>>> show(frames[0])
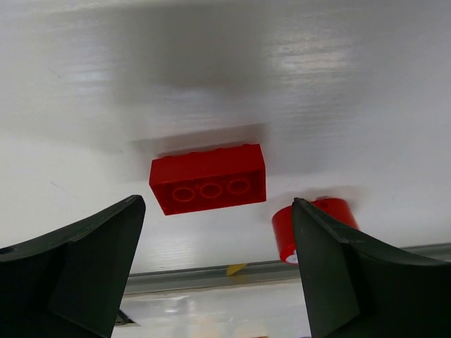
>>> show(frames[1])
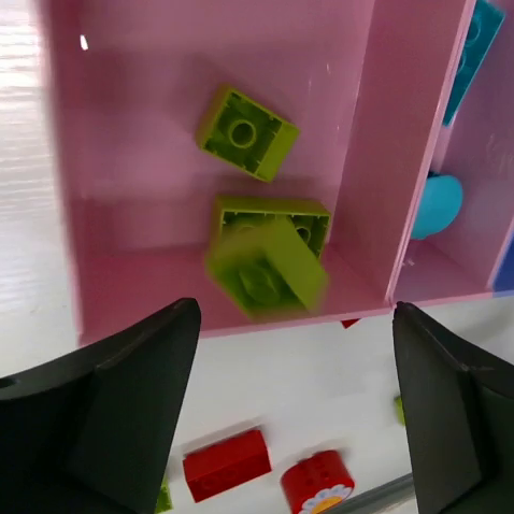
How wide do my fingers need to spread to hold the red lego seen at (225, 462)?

approx. 39 millimetres

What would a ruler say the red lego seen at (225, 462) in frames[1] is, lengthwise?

approx. 63 millimetres

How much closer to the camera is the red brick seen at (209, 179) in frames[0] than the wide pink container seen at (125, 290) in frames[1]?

50 millimetres

